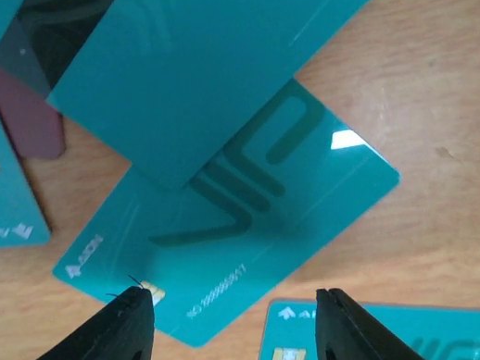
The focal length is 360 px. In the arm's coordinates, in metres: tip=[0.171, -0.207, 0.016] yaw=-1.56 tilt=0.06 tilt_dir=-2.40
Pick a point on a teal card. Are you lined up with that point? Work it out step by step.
Teal card: pixel (246, 229)
Spot straight below the gripper: (233, 279)
Offset right in the image ≈ 0.003 m
Offset up in the image ≈ 0.018 m
Image right, in the arm's axes = (cos(yaw), sin(yaw)) = (cos(-1.56), sin(-1.56)) = (0.011, -1.000)
Image up, in the arm's axes = (-sin(yaw), cos(yaw)) = (1.000, 0.011)
Move = offset right * image right + offset up * image up = 0.003 * (0.011, -1.000) + 0.018 * (1.000, 0.011) = (0.018, -0.003) m
New position = tip + move = (0.171, -0.207) + (0.018, -0.003) = (0.189, -0.210) m
Length of the move = sqrt(0.018^2 + (-0.003)^2) = 0.018 m
Lined up (within 0.02 m)? 0.018 < 0.02, so yes
